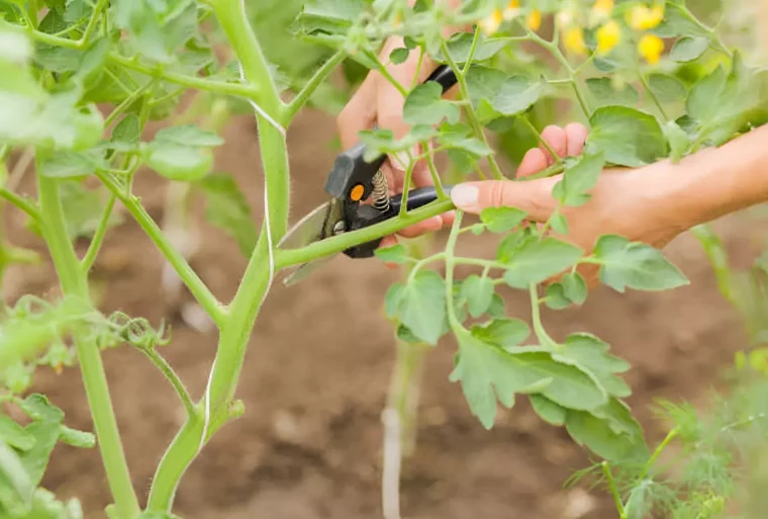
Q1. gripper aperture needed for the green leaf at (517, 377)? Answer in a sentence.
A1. Measured across, the green leaf at (517, 377) comes to 4.7cm.

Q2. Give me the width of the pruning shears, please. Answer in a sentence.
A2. The breadth of the pruning shears is about 4.8cm.

